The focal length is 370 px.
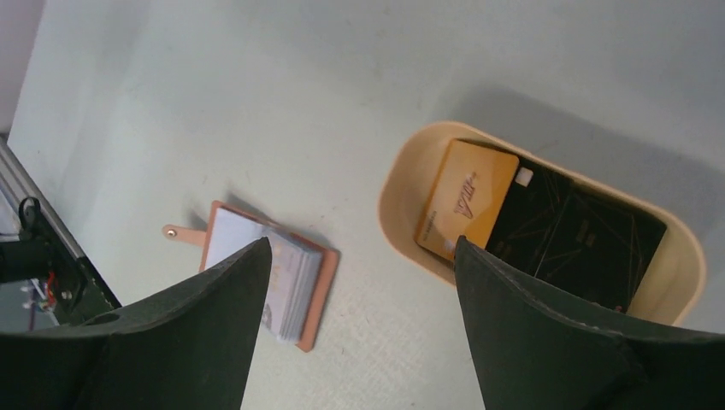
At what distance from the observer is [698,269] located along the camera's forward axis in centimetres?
19.1

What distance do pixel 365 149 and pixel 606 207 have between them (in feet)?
0.605

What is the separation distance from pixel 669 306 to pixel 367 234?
0.209m

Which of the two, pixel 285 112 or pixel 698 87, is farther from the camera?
pixel 285 112

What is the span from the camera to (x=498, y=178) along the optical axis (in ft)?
0.821

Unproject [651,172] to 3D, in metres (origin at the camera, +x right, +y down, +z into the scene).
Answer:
(0.179, -0.021, 0.229)

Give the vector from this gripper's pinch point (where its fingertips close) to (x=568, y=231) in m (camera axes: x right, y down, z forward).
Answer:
(0.130, -0.001, 0.082)

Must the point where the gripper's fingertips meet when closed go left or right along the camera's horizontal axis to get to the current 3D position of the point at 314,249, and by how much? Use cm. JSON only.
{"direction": "left", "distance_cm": 4.6}

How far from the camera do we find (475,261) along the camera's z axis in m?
0.121

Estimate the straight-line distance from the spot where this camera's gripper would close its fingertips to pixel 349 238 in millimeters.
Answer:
184

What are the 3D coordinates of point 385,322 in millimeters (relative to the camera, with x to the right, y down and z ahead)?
(17, 101, 317)

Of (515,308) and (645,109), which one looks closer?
(515,308)

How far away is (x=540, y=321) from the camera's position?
3.05 inches

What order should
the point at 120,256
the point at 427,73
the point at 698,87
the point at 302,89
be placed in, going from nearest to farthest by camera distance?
the point at 698,87, the point at 427,73, the point at 302,89, the point at 120,256

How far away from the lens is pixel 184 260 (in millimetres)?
440

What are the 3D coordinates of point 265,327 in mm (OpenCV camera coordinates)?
(-104, 127, 381)

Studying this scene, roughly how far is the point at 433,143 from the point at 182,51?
34.2cm

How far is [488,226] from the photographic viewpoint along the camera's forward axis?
0.830 ft

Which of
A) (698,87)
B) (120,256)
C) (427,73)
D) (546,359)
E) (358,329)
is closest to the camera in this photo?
(546,359)

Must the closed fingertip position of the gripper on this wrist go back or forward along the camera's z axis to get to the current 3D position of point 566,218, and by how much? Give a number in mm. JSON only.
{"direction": "forward", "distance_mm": 83}

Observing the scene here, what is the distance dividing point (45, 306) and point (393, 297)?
601 millimetres

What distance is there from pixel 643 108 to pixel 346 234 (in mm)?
235

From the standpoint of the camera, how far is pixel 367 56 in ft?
1.049

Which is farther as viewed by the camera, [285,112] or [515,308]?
[285,112]

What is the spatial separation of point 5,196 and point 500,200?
2.801 feet

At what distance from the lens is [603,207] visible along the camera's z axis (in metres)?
0.224

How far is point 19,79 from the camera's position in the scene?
2.181ft
